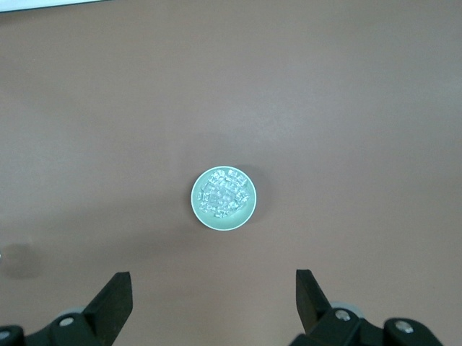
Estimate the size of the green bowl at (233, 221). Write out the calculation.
Real size ~ 13.5 cm
Opposite edges: (224, 166), (224, 230)
Apparent size = 230 - 166 = 64 px
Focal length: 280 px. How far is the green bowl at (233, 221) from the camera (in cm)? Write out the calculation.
Distance from the camera = focal length * real size / apparent size = 280 * 13.5 / 64 = 59.1 cm
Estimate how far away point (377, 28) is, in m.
0.603
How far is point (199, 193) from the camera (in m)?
0.593
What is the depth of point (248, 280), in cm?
64.4
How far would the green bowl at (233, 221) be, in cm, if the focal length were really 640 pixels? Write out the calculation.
Distance from the camera = focal length * real size / apparent size = 640 * 13.5 / 64 = 135.0 cm
